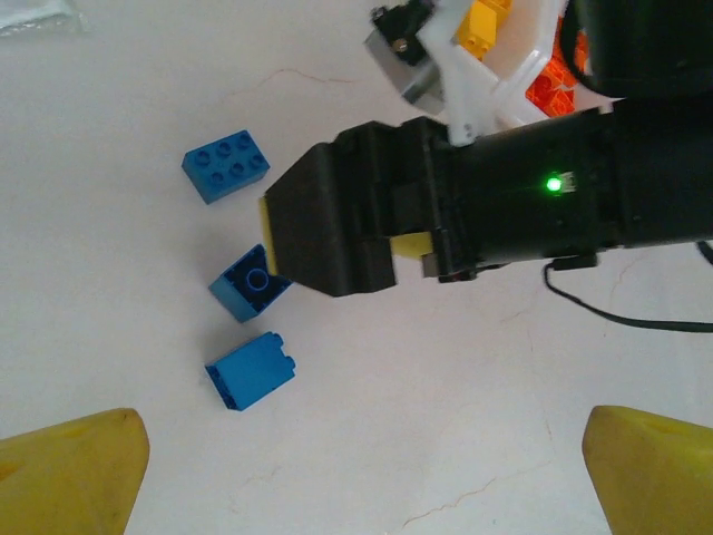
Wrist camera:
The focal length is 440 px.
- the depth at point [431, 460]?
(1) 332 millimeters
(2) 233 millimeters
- (1) 332 millimeters
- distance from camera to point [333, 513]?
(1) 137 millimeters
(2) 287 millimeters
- (2) 287 millimeters
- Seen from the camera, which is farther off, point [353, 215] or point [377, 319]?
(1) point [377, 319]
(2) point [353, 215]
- (1) point [377, 319]
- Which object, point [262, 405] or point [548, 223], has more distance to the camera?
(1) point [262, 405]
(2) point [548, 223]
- (1) point [262, 405]
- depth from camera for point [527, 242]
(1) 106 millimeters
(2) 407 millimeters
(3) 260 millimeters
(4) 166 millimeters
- (4) 166 millimeters
